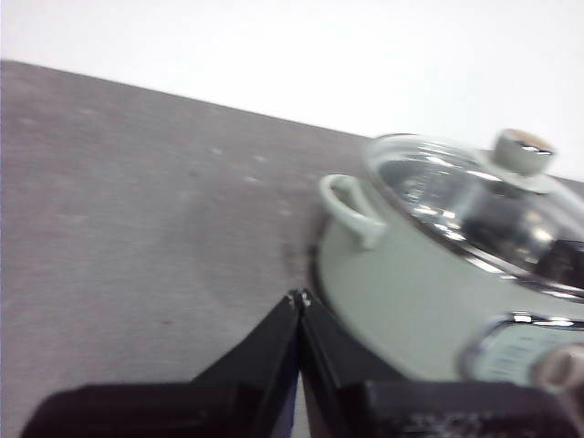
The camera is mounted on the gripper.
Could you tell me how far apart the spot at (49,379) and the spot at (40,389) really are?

0.8 cm

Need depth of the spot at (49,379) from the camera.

27.1 cm

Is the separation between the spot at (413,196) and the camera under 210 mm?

no

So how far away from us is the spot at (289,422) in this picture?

11.1 cm

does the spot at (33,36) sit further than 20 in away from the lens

yes

